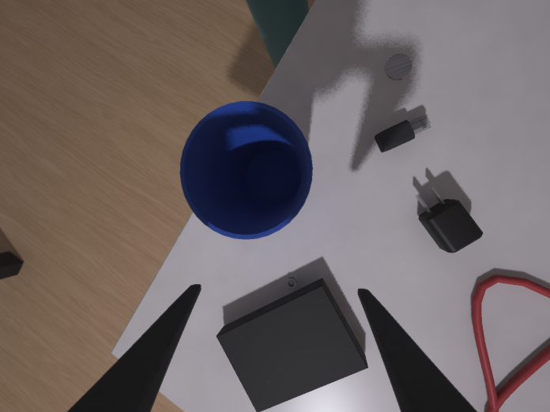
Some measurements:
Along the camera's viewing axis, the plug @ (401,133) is 0.228 m out.
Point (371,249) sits 0.252 m from the camera.
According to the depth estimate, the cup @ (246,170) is 0.263 m from the camera.
